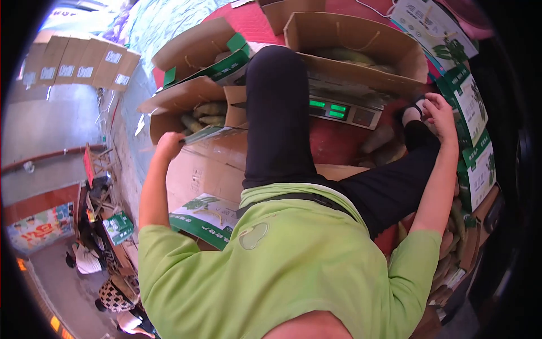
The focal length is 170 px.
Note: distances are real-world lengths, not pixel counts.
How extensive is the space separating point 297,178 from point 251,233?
19.2 cm

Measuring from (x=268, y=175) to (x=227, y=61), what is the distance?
1.058 ft

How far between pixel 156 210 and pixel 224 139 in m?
0.53

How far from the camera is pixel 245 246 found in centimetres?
22.2

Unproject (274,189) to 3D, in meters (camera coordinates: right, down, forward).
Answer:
(0.018, 0.046, 0.373)

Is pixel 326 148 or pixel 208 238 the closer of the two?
pixel 208 238

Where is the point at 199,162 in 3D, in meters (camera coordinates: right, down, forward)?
(-0.340, -0.031, 0.839)

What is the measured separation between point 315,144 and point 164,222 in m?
0.62

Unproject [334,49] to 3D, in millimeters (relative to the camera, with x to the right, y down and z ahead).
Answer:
(224, -389, 434)

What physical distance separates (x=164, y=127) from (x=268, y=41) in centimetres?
62.3

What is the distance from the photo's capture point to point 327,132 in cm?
67.3

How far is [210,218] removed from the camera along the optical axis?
592 mm

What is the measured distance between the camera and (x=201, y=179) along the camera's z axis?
0.85 m

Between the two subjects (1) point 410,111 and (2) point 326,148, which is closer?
(1) point 410,111

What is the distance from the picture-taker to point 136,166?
1.03 m

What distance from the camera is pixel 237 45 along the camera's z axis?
0.46 meters

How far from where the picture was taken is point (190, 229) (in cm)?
50.0

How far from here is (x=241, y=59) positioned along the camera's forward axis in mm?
414

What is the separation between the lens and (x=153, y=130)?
58.7cm

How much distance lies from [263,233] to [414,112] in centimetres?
64.5
